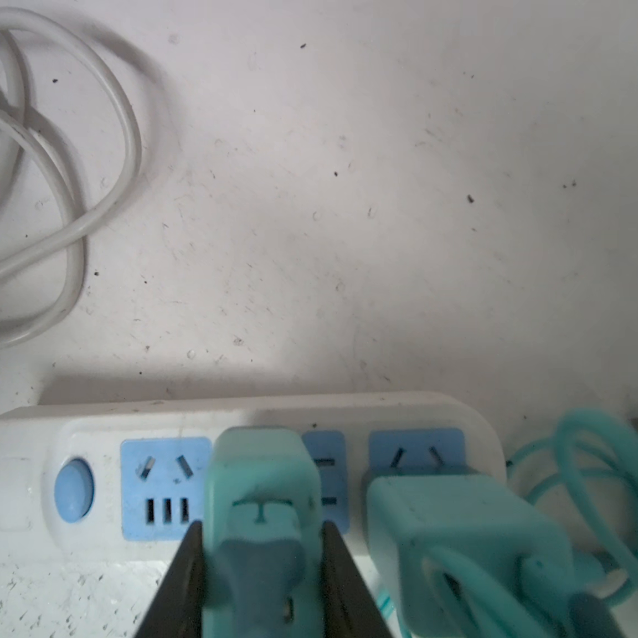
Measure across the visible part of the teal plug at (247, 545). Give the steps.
Real span: about 2.6 cm
Edge pixels: (202, 545), (322, 545)
Span in pixels = 322 - 202 = 120 px
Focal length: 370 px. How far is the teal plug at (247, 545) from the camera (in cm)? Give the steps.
Distance = focal length * real span / span in pixels = 370 * 2.6 / 120 = 8.0 cm
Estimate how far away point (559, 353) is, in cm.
16.0
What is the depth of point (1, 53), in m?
0.171
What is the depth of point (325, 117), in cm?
16.8
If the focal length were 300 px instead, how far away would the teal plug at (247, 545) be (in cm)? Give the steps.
Distance = focal length * real span / span in pixels = 300 * 2.6 / 120 = 6.5 cm
